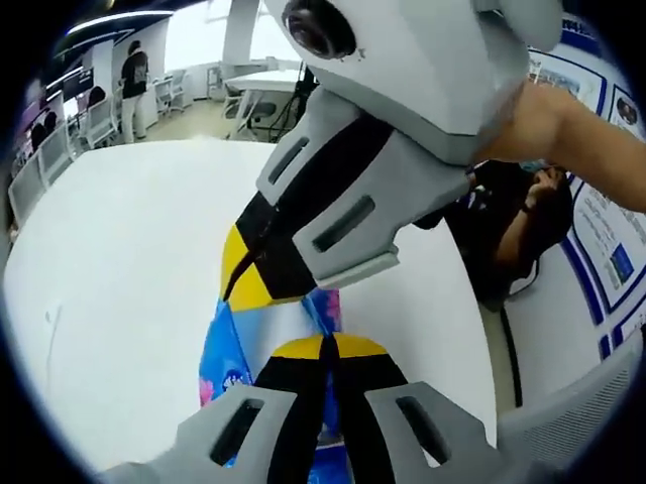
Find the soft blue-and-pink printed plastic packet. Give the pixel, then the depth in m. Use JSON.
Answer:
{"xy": [224, 353], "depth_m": 0.097}

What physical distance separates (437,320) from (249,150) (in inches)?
16.63

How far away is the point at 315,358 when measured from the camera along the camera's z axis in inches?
3.13

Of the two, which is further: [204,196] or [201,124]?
[201,124]

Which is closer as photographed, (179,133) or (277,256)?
(277,256)

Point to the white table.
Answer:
[121, 262]

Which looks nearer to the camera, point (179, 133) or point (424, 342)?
point (424, 342)

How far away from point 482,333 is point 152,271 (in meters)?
0.402

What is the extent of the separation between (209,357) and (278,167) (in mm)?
116

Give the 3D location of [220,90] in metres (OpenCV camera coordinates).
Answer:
(-2.251, -3.049, 3.130)

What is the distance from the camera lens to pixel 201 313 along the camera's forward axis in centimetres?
16.4

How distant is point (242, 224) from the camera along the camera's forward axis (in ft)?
0.321

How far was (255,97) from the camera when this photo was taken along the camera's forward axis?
158.6 centimetres

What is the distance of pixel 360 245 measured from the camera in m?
0.069

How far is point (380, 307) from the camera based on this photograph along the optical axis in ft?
0.684

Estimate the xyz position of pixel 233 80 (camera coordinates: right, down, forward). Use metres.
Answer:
(-0.818, -1.343, 1.285)

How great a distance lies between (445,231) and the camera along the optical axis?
12.64 inches

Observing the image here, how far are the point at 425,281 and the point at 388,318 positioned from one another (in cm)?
7.7

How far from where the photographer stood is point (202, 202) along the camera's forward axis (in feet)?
0.848
